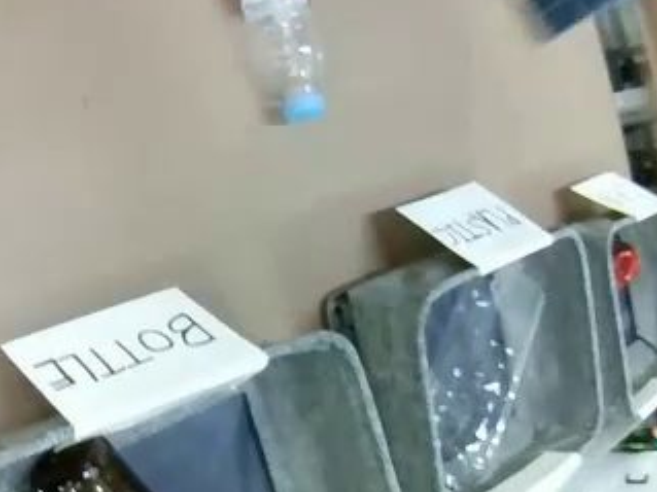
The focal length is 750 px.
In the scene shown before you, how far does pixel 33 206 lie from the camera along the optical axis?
44.3cm

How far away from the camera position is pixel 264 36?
1.855 feet

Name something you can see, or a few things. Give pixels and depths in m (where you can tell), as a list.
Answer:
- red can (625, 262)
- CAN basket (645, 309): 1.015 m

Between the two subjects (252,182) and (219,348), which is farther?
(252,182)

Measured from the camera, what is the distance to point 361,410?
492 millimetres

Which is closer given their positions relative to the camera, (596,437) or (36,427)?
(36,427)

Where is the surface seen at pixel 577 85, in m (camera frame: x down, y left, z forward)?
(-0.232, -0.356, 1.013)

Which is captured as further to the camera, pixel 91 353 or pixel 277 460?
pixel 277 460

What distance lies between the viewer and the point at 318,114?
58.1 cm

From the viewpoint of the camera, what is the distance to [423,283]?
22.38 inches

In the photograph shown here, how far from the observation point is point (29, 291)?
0.433 metres

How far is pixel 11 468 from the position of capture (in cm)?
37.2

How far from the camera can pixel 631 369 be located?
0.948 meters

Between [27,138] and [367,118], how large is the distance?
32.5cm

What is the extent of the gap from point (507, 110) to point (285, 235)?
39.4cm

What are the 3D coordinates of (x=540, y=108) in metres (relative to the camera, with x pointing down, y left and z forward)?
(-0.177, -0.270, 0.916)

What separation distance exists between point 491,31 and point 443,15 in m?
0.095

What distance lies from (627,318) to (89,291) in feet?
2.636
